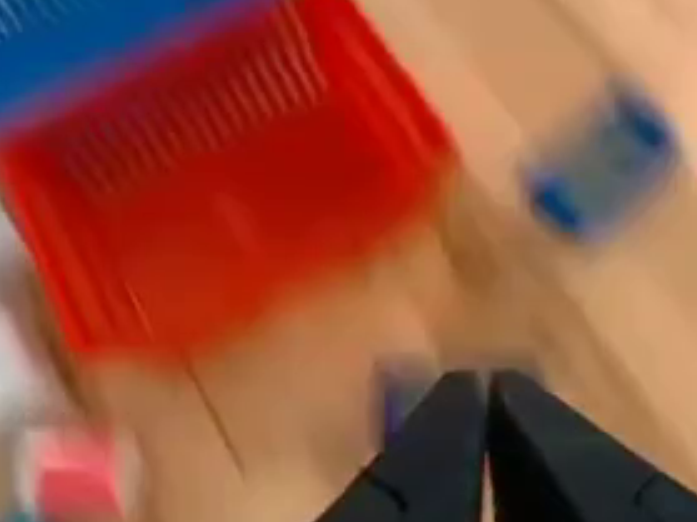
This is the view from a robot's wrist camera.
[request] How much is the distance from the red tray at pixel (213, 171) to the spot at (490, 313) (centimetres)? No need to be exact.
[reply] 14 cm
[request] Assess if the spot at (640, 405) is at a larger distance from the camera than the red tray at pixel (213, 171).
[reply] no
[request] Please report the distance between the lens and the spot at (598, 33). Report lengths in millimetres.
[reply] 362 mm
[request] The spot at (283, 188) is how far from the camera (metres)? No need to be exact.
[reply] 0.35 m
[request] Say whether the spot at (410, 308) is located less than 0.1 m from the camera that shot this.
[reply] no
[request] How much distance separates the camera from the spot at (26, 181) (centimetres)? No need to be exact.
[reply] 32 cm
